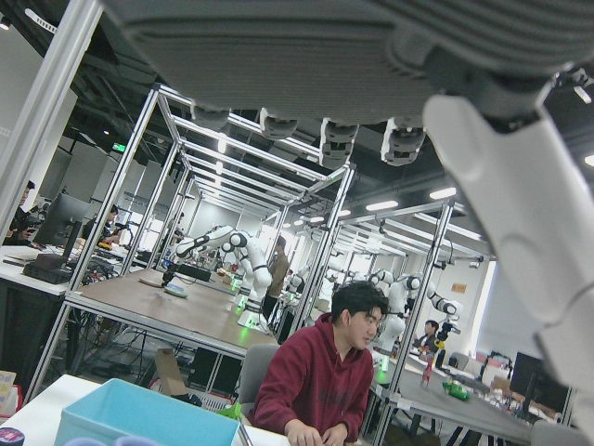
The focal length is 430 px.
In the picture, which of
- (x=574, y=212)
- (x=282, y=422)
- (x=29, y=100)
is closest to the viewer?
(x=574, y=212)

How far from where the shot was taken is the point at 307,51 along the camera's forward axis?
0.277 feet

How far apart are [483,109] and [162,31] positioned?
0.063 metres

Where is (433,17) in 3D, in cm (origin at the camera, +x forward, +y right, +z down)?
(6.9, 2.2, -3.3)

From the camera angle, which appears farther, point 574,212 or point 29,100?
point 29,100

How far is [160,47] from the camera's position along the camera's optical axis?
8.8 centimetres

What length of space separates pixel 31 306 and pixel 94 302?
328 mm

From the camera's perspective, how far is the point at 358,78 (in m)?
0.092

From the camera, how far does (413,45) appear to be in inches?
3.20

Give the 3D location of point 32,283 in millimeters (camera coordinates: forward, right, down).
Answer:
(2201, -1370, 323)

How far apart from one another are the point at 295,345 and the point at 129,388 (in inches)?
32.99

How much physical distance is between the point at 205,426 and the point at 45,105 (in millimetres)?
758

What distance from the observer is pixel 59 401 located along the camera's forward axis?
103.2 cm

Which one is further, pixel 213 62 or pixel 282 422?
pixel 282 422

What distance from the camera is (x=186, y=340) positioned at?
7.309 ft

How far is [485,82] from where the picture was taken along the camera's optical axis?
7.8cm

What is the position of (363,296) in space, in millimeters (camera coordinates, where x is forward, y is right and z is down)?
(1798, 272, 318)

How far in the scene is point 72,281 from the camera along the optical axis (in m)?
2.216

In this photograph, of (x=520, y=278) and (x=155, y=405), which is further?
(x=155, y=405)

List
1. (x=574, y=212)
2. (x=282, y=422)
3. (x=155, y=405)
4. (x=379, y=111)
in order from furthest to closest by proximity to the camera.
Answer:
(x=282, y=422) > (x=155, y=405) > (x=379, y=111) > (x=574, y=212)

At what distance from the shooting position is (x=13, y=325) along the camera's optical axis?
2.186 metres

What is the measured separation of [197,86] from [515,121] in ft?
0.223
